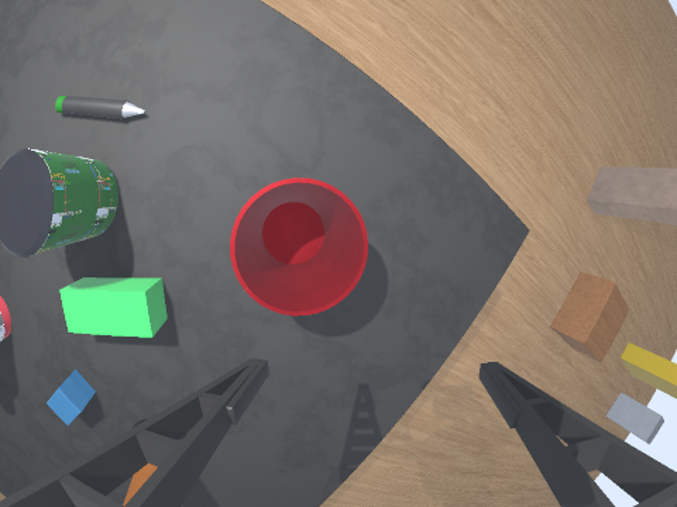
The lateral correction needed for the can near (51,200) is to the left.
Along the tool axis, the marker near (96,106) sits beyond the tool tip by ten centimetres.
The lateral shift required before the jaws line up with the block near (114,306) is twenty-two centimetres to the left.
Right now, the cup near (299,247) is nineteen centimetres from the gripper tips.
